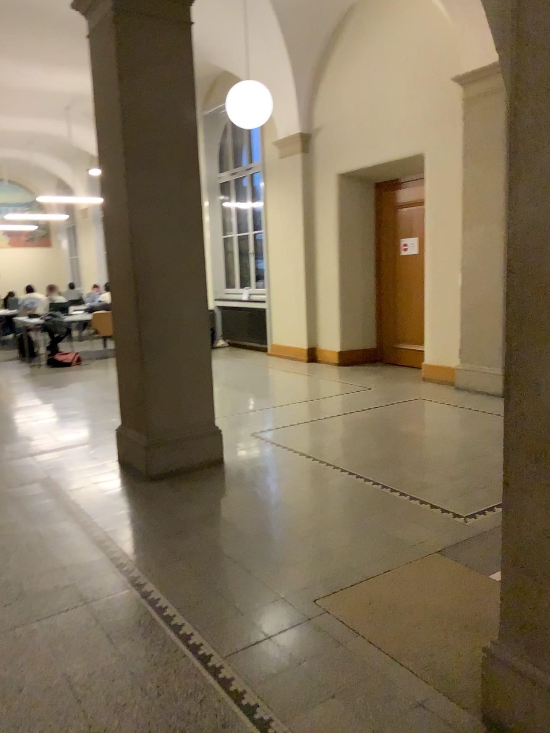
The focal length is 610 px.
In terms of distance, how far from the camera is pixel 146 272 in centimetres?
409

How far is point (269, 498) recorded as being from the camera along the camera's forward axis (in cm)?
378

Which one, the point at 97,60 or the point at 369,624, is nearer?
the point at 369,624

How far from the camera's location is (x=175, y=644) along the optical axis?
2.33m

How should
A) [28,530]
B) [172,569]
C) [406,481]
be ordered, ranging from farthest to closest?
[406,481], [28,530], [172,569]

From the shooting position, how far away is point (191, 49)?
13.5 ft

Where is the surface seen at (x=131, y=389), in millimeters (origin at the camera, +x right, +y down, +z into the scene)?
(-965, 211, 4133)

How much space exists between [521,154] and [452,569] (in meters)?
1.94

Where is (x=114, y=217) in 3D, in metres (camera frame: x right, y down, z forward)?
(-1.10, -0.97, 4.18)

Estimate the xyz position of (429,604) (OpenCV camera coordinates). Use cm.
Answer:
(65, 102, 252)

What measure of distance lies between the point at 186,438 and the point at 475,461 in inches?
79.9

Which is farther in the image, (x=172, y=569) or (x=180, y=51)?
(x=180, y=51)

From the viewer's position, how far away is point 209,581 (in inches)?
110

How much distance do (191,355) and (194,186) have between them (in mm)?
1174

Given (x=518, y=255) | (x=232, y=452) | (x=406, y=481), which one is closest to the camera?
(x=518, y=255)

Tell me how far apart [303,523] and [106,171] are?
8.98 feet

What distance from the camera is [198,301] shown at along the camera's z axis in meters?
4.32

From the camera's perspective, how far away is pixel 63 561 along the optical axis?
10.0 feet

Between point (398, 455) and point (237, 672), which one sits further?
point (398, 455)

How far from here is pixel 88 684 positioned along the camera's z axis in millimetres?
2115

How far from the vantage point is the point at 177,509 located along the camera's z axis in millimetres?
3641

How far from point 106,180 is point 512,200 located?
3.30 metres

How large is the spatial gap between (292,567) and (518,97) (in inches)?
86.4
